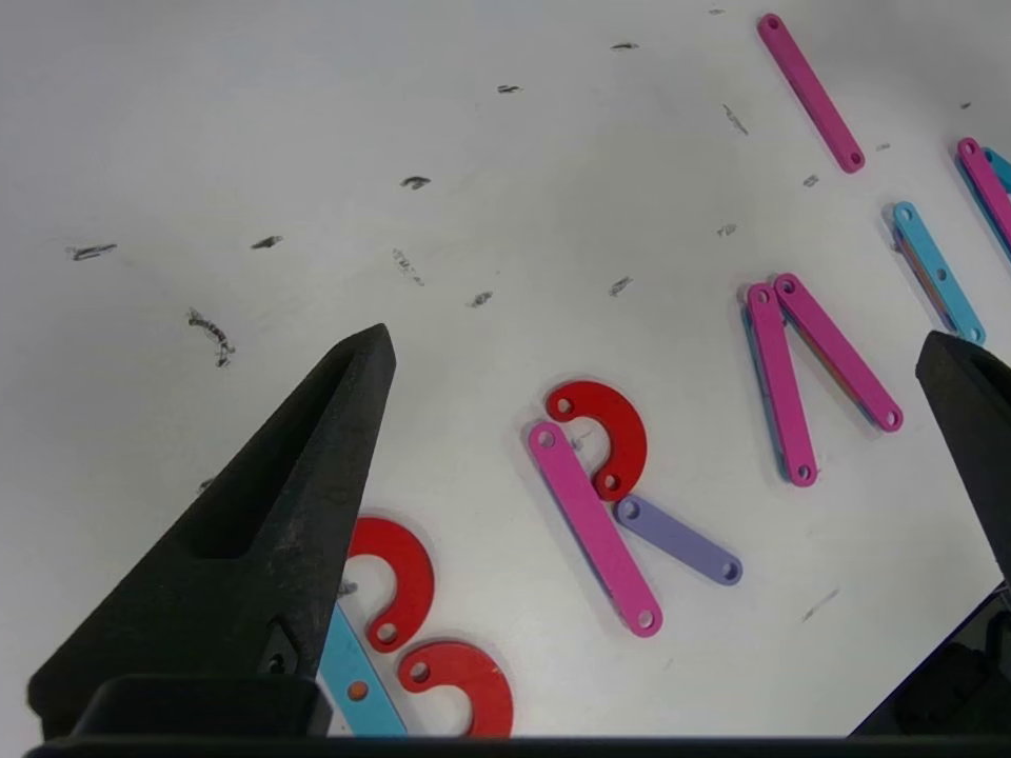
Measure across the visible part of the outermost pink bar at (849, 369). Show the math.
Physical span ≈ 13.2 cm
Edges: (777, 277), (897, 429)
Span in pixels = √((897 - 777)² + (429 - 277)²) = 194 px
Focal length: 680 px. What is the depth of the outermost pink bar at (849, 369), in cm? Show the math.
Depth = focal length · physical span / span in pixels = 680 · 13.2 / 194 = 46.3 cm
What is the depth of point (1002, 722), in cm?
50.3
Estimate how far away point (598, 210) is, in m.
0.420
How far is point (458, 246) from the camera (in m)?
0.387
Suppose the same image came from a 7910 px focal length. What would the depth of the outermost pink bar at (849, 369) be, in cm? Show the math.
Depth = focal length · physical span / span in pixels = 7910 · 13.2 / 194 = 538.2 cm
